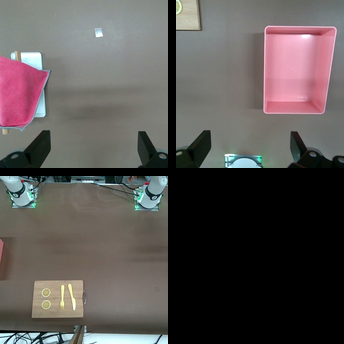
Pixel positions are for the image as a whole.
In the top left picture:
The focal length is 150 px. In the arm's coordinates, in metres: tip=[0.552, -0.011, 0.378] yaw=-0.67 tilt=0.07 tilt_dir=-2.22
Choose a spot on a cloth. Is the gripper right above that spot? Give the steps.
Cloth: pixel (17, 93)
Where the gripper would land: (101, 77)
Error right in the picture ≈ -0.245 m
Error up in the picture ≈ -0.022 m
Picture right, in the arm's axes = (cos(yaw), sin(yaw)) = (cos(-0.67), sin(-0.67)) = (0.784, -0.621)
Picture up, in the arm's axes = (-sin(yaw), cos(yaw)) = (0.621, 0.784)
Move = error right × picture right + error up × picture up = -0.245 × (0.784, -0.621) + (-0.022) × (0.621, 0.784) = (-0.206, 0.135) m
Goal = tip + move = (0.552, -0.011) + (-0.206, 0.135) = (0.346, 0.124) m
Distance to move = √((-0.206)² + 0.135²) = 0.246 m
Lined up (within 0.02 m)? 0.246 ≥ 0.02, so no
